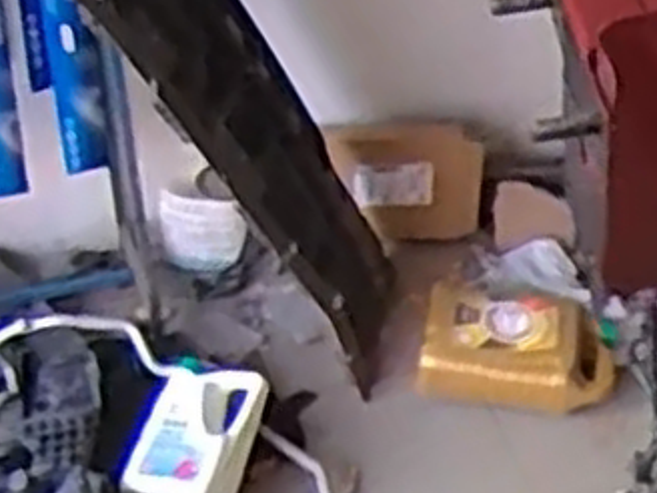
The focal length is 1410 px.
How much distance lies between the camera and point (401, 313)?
2155 millimetres

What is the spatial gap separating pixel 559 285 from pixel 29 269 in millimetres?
812

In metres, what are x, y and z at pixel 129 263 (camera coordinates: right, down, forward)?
(-0.322, 0.027, 2.288)

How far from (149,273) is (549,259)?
2.075 ft

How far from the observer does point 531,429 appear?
1988mm

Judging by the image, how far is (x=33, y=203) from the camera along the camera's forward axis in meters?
2.02

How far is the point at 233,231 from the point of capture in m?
2.17

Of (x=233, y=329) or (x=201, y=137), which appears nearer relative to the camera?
(x=201, y=137)

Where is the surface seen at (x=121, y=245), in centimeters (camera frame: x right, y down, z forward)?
(-32.8, -0.2, 224.0)

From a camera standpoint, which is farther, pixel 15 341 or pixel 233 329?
pixel 233 329

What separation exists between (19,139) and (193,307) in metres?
0.49

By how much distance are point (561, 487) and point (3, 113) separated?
2.975 ft

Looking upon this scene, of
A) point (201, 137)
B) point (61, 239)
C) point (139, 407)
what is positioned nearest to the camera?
point (201, 137)

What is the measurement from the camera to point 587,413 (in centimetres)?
199.4

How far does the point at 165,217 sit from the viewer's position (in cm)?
217.9

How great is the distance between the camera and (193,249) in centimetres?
219.7

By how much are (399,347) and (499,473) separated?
30.0 centimetres

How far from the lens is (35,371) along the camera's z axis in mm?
1963

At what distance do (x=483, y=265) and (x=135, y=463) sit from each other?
27.52 inches

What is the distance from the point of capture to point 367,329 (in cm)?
216.0

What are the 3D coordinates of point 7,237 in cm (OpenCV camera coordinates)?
(-47.4, -1.3, 208.7)

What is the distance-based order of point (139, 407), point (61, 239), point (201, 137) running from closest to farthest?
point (201, 137), point (139, 407), point (61, 239)
